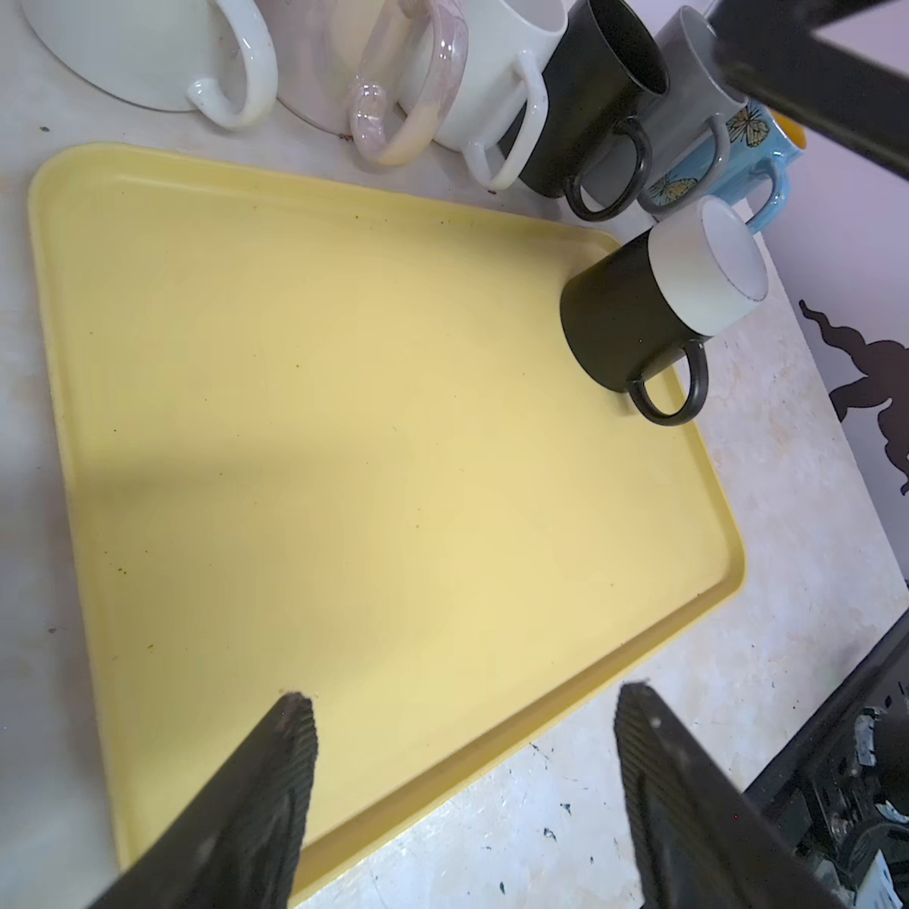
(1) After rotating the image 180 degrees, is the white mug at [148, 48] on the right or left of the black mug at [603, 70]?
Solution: Right.
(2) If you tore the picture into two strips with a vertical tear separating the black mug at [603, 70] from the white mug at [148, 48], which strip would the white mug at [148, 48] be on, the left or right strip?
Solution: Left.
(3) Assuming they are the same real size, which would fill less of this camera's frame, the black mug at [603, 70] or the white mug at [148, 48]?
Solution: The black mug.
